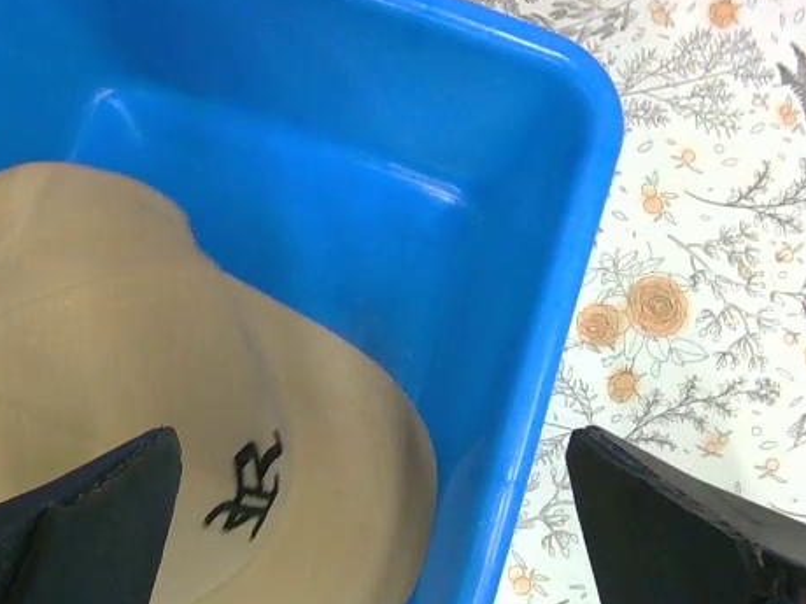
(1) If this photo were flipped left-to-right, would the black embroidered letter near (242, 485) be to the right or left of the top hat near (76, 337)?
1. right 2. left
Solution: 2
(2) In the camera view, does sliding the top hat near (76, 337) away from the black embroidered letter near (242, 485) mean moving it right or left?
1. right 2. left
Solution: 2
